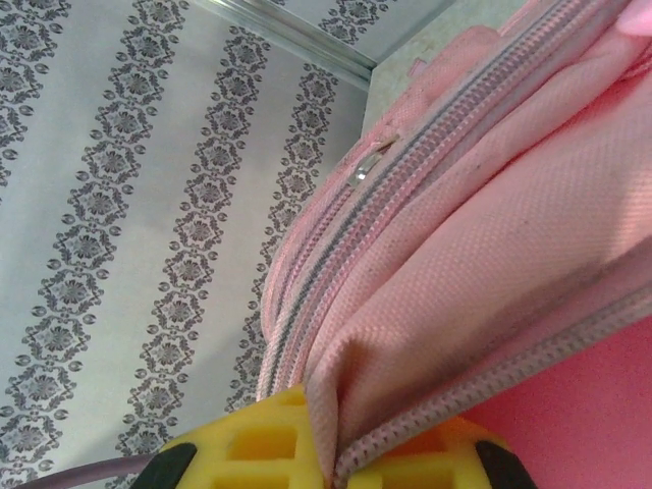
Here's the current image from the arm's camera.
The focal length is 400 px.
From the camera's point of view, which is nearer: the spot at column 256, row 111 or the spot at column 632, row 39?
the spot at column 632, row 39
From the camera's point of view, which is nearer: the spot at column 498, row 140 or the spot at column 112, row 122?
the spot at column 498, row 140
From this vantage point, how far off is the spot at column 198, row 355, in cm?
about 57.8 centimetres
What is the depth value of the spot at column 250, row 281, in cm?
about 62.2 centimetres
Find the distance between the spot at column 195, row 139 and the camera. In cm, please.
about 59.9 centimetres
